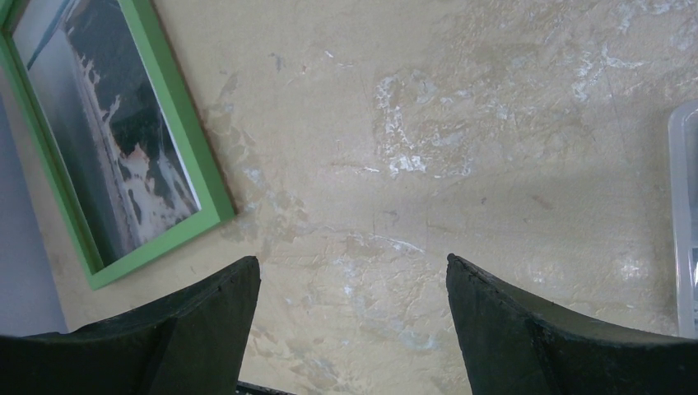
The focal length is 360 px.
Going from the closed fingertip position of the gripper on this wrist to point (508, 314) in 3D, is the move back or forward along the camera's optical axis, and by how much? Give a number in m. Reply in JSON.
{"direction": "back", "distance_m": 0.062}

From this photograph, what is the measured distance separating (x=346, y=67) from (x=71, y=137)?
475 millimetres

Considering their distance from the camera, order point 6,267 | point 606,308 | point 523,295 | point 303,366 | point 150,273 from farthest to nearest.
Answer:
point 6,267, point 150,273, point 303,366, point 606,308, point 523,295

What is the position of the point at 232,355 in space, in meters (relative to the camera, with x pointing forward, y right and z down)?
(0.115, -0.040, 0.050)

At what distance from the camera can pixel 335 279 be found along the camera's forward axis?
326 mm

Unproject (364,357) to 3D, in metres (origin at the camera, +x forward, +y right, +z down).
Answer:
(0.327, 0.008, 0.142)

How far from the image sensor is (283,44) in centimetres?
30.7

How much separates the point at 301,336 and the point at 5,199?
2.080 feet

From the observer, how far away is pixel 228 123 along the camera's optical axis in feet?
1.172

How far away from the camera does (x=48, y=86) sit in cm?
52.8

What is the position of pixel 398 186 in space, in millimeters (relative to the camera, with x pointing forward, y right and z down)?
(278, 33, -12)

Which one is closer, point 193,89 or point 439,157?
point 439,157

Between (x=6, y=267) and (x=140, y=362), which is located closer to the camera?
(x=140, y=362)

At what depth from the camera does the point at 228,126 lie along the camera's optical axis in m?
0.358

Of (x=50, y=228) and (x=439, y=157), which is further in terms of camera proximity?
(x=50, y=228)

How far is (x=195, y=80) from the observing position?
36.9 centimetres

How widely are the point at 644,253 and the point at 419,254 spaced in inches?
5.55

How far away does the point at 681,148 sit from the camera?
0.191 metres

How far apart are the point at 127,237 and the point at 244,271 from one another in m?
0.455

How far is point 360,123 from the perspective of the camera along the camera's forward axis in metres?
0.285

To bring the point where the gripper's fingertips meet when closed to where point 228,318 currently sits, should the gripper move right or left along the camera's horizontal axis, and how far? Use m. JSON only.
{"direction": "left", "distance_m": 0.038}

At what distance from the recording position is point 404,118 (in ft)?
0.873

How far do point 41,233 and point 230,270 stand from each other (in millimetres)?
747

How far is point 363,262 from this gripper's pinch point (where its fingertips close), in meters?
0.162

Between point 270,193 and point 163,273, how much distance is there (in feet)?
0.760

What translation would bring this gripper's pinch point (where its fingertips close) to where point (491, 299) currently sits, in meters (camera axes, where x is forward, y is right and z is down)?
(-0.051, 0.039, 0.000)

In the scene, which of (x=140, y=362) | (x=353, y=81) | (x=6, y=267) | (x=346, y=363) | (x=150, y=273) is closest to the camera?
(x=140, y=362)
